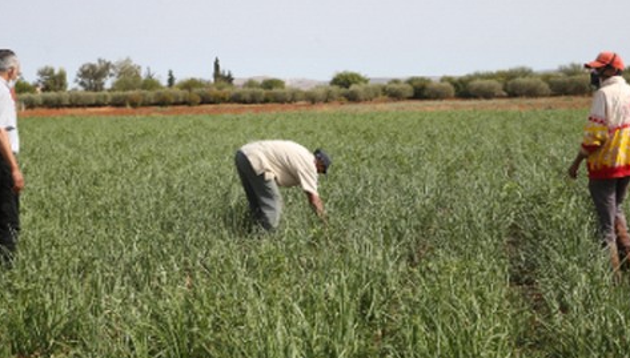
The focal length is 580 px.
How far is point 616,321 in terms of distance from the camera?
358cm

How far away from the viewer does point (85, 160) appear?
41.5 feet

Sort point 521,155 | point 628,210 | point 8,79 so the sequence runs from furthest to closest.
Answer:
point 521,155 > point 628,210 > point 8,79

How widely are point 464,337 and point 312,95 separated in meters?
58.4

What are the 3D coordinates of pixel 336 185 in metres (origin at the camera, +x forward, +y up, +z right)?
(8.21, -0.09, 0.30)

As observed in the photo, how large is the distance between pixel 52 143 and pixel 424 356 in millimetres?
17062

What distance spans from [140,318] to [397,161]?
6.78 meters

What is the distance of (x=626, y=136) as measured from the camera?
5.21 meters

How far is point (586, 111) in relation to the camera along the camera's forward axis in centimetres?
3259

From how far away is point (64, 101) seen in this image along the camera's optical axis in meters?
61.4

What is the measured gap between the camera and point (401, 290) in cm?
433

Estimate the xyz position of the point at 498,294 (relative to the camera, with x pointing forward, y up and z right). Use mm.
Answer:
(4056, -802, 1270)

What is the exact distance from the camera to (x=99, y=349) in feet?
10.8

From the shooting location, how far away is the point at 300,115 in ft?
118

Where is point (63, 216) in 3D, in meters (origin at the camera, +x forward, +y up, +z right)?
(6.99, -0.45, -3.06)

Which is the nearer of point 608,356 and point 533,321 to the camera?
point 608,356

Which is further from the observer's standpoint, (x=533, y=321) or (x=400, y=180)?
(x=400, y=180)

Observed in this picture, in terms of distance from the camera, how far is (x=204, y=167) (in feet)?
35.6

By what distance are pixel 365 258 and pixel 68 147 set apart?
1476 cm

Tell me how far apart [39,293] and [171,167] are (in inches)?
294

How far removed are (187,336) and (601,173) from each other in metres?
3.93

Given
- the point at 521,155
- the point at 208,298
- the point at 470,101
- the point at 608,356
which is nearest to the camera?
the point at 608,356

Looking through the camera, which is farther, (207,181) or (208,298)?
(207,181)
